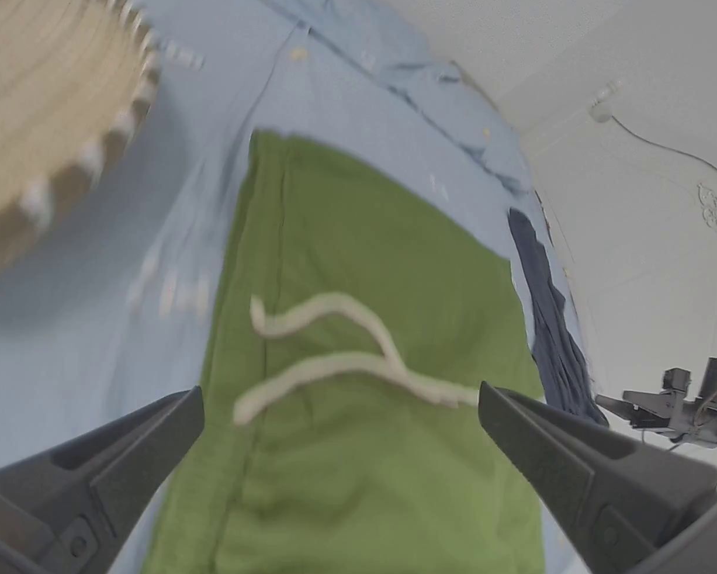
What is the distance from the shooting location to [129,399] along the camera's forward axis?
0.130 meters

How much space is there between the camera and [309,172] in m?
0.252

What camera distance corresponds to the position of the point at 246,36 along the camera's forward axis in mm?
289

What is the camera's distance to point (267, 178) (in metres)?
0.203

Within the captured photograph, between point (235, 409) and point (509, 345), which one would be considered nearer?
point (235, 409)

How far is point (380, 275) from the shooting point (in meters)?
0.270

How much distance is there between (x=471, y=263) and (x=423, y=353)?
20.9cm

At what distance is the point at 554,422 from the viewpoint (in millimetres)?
69

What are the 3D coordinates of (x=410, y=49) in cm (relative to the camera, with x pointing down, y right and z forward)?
(-52.0, 12.4, 54.4)

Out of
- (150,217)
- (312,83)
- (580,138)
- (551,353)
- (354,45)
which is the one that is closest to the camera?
(150,217)

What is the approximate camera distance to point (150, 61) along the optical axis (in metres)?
0.120

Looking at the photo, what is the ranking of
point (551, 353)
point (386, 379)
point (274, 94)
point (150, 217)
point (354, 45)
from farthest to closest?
point (551, 353), point (354, 45), point (274, 94), point (386, 379), point (150, 217)

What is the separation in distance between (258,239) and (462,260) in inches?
11.81

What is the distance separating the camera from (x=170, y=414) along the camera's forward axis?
7.2 cm

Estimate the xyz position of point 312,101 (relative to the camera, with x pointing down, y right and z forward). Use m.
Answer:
(-0.225, -0.055, 0.326)

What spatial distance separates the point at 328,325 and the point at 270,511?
117 mm

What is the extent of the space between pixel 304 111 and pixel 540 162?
47.80 inches

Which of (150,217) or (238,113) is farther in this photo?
(238,113)

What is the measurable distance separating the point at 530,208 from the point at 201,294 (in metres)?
1.033

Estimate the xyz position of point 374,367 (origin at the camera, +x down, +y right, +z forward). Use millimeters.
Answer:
(56, 12, 210)

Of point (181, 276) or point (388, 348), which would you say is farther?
point (388, 348)

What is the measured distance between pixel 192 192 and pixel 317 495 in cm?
21.2

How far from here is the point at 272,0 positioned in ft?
1.170
